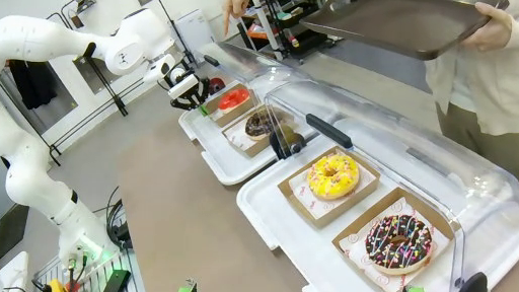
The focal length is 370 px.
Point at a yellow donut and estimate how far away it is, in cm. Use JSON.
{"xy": [334, 176], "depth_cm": 63.3}
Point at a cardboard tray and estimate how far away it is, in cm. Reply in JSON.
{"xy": [284, 186], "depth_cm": 67.1}
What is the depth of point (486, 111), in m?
0.68
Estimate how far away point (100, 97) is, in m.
3.81
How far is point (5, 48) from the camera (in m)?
0.65
